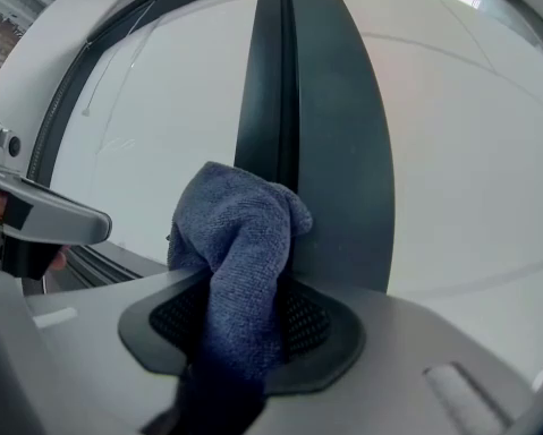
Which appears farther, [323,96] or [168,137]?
[168,137]

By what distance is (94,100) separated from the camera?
282 millimetres

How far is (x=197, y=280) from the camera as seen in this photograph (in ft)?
0.25

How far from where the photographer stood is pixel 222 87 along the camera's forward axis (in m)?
0.22

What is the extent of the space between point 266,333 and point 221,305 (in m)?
0.03

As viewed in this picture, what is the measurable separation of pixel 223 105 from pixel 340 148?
0.655 feet

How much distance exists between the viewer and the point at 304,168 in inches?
4.36

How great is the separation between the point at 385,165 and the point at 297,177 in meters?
0.06

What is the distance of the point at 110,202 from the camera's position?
0.24 meters

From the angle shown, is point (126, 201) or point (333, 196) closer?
point (333, 196)

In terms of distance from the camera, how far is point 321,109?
0.11 metres

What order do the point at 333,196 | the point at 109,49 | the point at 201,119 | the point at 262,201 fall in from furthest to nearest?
the point at 109,49
the point at 201,119
the point at 333,196
the point at 262,201

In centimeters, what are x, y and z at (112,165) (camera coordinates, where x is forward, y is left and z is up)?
(24.8, 32.0, 9.4)

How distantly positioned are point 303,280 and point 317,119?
10.3 cm

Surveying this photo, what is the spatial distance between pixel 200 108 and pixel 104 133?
0.28 metres

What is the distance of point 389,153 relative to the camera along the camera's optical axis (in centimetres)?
10.7

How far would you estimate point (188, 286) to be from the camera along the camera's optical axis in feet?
0.23

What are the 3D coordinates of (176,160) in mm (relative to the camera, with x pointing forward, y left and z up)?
(224, 144, 84)

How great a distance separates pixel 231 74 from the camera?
21.6cm

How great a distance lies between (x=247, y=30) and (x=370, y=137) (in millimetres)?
345

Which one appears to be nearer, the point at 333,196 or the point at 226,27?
the point at 333,196

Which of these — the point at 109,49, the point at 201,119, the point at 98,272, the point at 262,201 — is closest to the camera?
the point at 262,201

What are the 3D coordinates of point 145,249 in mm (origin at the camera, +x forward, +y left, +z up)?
(230, 195, -59)
